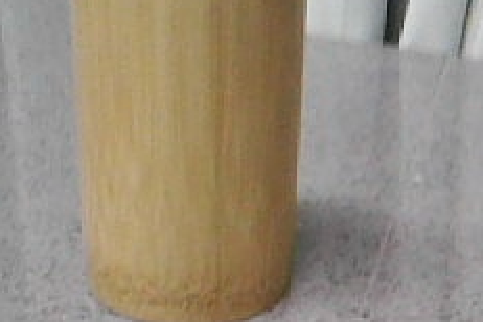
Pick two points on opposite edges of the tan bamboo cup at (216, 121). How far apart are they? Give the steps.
True span ~ 7.7 cm
Edges: (78, 121), (300, 121)
Span in pixels = 300 - 78 = 222 px
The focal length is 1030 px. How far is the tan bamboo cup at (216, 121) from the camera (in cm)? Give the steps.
Depth = focal length * true span / span in pixels = 1030 * 7.7 / 222 = 35.7 cm
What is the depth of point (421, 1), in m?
0.681
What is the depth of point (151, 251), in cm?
35.9
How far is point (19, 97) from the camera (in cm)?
55.0
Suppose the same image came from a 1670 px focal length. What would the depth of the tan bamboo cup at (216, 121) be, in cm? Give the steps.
Depth = focal length * true span / span in pixels = 1670 * 7.7 / 222 = 57.9 cm
